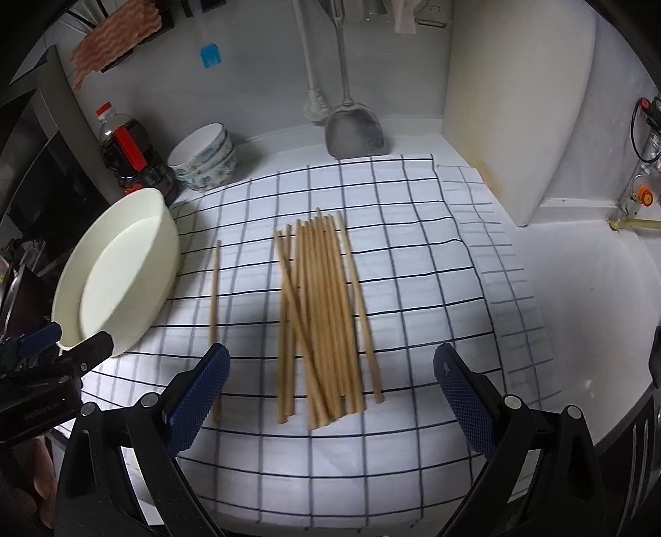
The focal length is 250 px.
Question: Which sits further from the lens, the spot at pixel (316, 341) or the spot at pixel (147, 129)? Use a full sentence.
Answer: Of the pair the spot at pixel (147, 129) and the spot at pixel (316, 341), the one farther out is the spot at pixel (147, 129).

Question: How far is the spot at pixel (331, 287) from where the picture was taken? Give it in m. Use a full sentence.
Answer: Looking through the camera, the spot at pixel (331, 287) is about 0.272 metres away.

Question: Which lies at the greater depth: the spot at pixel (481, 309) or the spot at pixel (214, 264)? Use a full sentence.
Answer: In this photo, of the spot at pixel (481, 309) and the spot at pixel (214, 264), the more distant one is the spot at pixel (214, 264).

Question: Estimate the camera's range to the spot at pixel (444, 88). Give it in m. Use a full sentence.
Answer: The scene depth at the spot at pixel (444, 88) is 0.342 metres.

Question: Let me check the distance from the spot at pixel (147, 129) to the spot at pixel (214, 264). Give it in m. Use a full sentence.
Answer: From the spot at pixel (147, 129) to the spot at pixel (214, 264) it is 0.357 metres.

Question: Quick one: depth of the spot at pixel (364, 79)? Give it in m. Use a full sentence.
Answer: In camera coordinates, the spot at pixel (364, 79) has a depth of 0.338 metres.

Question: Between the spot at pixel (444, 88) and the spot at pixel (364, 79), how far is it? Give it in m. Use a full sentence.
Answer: Measured point to point, the spot at pixel (364, 79) and the spot at pixel (444, 88) are 0.158 metres apart.

